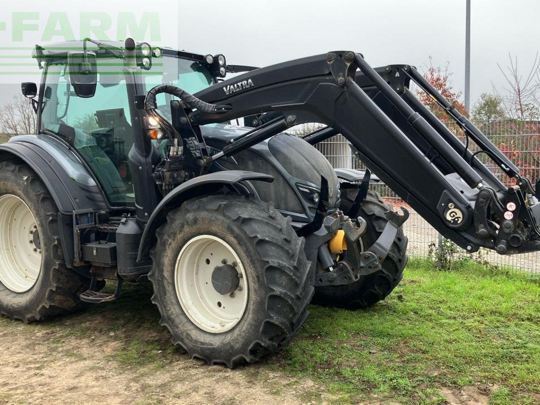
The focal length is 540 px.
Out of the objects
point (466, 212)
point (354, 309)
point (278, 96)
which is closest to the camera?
point (466, 212)

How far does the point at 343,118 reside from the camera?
3.84m

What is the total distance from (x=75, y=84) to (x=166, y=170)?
102 cm

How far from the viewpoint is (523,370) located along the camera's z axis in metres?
3.80

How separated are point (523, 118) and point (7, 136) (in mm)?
16873

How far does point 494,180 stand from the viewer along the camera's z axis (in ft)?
13.1

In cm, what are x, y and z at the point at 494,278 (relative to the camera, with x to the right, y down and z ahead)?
(295, 100, 694)

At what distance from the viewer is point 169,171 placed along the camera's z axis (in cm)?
452

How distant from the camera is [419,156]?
3.57 m

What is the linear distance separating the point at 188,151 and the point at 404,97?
188cm

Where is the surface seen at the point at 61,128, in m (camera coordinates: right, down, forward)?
(-2.08, -0.74, 5.49)

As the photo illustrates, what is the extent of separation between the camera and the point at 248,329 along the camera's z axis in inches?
149

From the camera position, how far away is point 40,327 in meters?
5.08

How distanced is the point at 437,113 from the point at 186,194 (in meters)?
7.50

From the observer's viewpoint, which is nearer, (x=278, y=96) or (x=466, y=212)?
(x=466, y=212)

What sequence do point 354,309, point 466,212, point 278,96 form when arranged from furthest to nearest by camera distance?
1. point 354,309
2. point 278,96
3. point 466,212

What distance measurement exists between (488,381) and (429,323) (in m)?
1.31

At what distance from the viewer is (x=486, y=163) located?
16.3 ft

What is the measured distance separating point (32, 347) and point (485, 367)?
363cm

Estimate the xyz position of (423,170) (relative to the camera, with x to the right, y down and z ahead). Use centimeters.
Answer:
(103, -21, 357)

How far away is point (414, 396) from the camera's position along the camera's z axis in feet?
11.3

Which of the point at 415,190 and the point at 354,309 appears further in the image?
the point at 354,309

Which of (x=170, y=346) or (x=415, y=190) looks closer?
(x=415, y=190)
